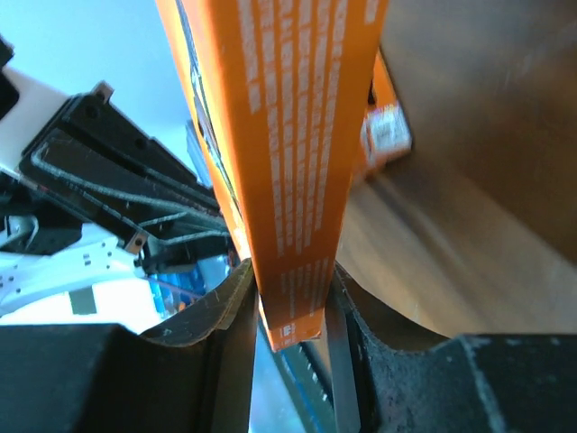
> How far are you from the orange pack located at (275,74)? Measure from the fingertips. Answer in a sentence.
The orange pack located at (275,74) is located 11cm from the end effector's fingertips.
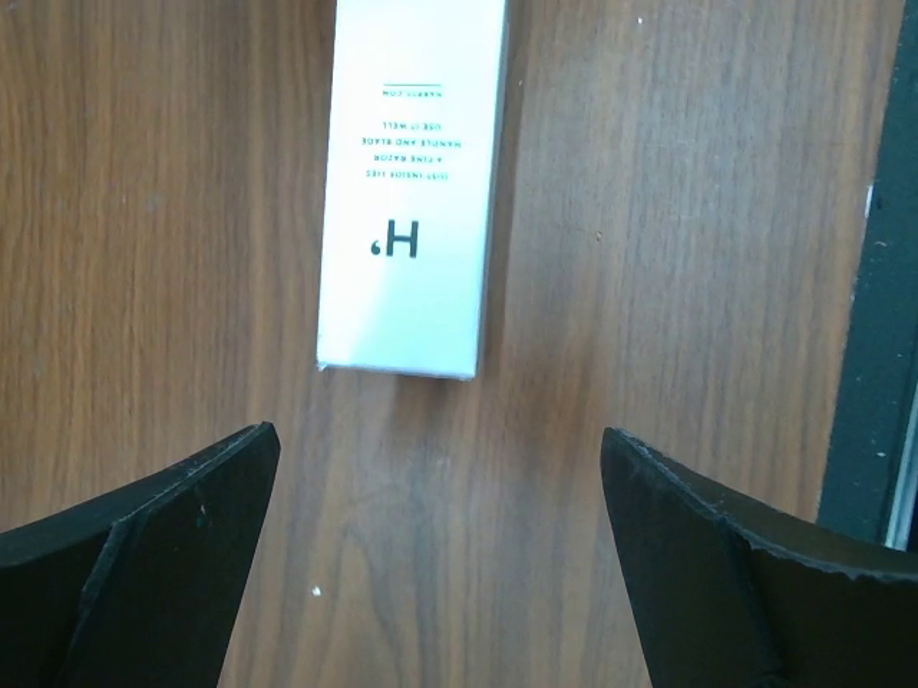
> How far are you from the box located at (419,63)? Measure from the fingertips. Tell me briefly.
The box is located 12cm from the end effector's fingertips.
